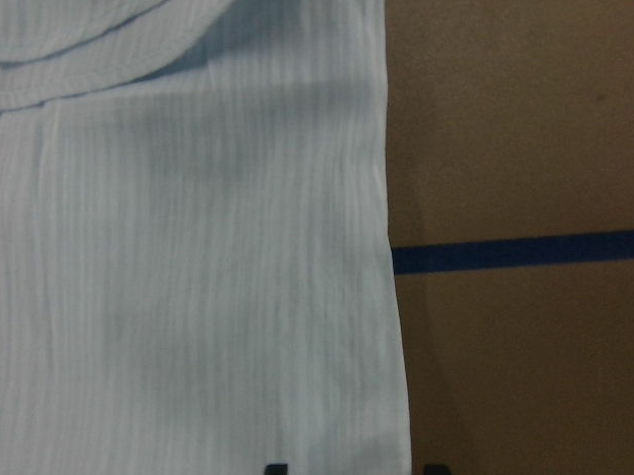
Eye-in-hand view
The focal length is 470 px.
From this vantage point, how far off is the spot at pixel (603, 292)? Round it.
I'd estimate 16cm.
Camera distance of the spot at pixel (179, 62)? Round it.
The spot at pixel (179, 62) sits about 18cm away.
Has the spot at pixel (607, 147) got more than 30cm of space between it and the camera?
No
